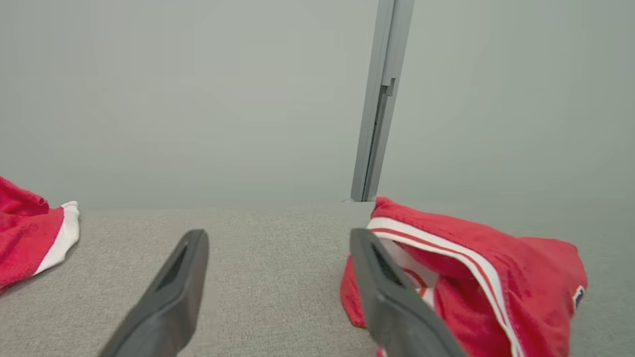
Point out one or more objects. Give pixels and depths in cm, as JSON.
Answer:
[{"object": "garment", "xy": [476, 300], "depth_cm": 21.4}]

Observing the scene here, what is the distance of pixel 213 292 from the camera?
0.962 ft

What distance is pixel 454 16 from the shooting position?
705mm

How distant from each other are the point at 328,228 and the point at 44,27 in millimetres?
559

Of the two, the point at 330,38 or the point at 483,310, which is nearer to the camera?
the point at 483,310

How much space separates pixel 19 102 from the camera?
0.571 meters

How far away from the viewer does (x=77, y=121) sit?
1.999ft

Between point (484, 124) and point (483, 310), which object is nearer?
point (483, 310)

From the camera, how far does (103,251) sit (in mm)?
336

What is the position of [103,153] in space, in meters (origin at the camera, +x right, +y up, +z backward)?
(-0.401, 0.048, -0.643)

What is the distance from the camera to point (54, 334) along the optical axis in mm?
239

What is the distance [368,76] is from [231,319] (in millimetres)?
558

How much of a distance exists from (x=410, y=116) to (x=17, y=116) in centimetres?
74.5

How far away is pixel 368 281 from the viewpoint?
0.088 m

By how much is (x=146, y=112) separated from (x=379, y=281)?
0.654 meters

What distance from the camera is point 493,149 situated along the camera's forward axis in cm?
84.9

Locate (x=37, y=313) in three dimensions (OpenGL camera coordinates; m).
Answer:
(-0.218, -0.105, -0.255)

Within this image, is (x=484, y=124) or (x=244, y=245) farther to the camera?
(x=484, y=124)
